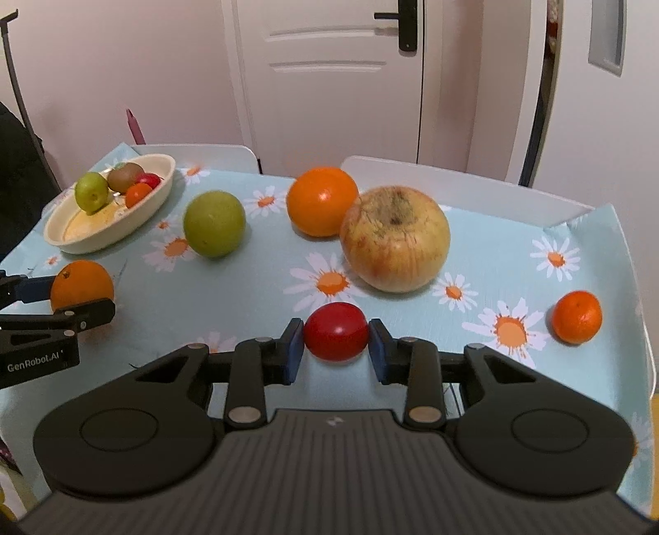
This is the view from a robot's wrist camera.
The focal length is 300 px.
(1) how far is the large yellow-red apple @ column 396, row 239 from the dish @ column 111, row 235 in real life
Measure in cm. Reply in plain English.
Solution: I get 27.2 centimeters.
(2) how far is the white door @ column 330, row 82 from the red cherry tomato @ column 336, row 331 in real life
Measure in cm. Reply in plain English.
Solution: I get 117.2 centimeters.
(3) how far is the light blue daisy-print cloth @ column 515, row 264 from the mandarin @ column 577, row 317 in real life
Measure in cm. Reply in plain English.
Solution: I get 8.1 centimeters.
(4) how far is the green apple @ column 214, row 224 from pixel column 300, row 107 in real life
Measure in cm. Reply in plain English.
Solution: I get 113.0 centimeters.
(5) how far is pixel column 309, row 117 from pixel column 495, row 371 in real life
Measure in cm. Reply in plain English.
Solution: I get 128.7 centimeters.
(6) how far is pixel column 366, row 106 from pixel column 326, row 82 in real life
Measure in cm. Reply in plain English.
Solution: I get 18.4 centimeters.
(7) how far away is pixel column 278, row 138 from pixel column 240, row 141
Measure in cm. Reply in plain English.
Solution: 20.4 centimeters or so.
